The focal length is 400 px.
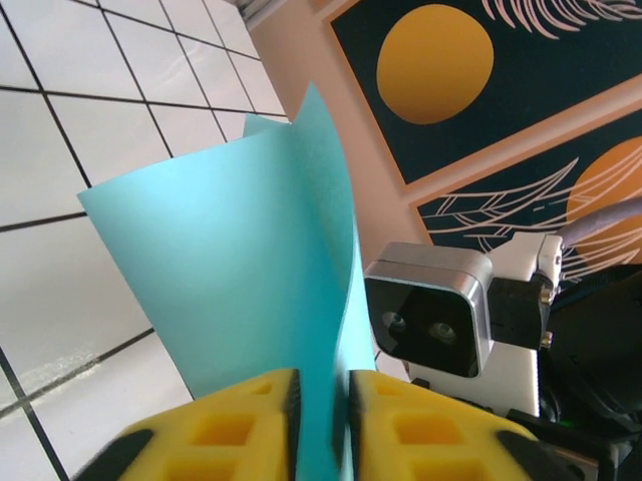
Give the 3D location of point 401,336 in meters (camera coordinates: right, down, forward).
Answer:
(0.031, 0.035, 0.148)

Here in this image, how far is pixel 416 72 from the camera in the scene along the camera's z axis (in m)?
0.640

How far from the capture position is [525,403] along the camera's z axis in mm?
151

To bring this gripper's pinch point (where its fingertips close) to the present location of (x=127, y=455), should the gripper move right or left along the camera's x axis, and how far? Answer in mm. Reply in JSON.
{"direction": "left", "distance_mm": 29}

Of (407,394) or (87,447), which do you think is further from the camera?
(87,447)

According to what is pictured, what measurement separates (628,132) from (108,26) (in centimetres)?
65.8

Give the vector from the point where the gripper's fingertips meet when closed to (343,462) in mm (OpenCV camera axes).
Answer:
(4, 17, -2)

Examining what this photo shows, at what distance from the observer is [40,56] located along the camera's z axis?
0.310 metres

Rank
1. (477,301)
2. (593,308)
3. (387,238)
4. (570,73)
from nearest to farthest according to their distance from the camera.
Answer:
(477,301), (593,308), (570,73), (387,238)

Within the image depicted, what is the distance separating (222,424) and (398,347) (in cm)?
9.6

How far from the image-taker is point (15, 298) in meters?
0.235

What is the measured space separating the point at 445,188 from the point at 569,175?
0.178 m

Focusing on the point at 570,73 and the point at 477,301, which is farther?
the point at 570,73

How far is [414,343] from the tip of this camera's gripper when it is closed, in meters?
0.063

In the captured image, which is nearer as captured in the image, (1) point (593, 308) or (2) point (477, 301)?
(2) point (477, 301)

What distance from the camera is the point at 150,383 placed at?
0.287m

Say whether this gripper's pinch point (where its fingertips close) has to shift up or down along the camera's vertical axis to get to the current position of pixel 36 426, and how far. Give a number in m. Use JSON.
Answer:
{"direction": "down", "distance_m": 0.069}

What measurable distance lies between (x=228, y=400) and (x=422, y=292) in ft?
0.254

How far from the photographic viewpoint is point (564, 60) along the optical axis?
1.828 feet

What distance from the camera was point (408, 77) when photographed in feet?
2.121

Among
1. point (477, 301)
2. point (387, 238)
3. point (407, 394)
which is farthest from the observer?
point (387, 238)

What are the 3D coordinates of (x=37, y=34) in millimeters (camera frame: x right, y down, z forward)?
(-225, -167, 314)

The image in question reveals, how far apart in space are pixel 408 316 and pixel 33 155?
0.282m

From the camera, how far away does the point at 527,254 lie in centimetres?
13.8

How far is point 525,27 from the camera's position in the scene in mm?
568

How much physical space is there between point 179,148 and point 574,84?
1.786 feet

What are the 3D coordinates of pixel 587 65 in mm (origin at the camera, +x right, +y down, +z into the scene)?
(374, -247, 547)
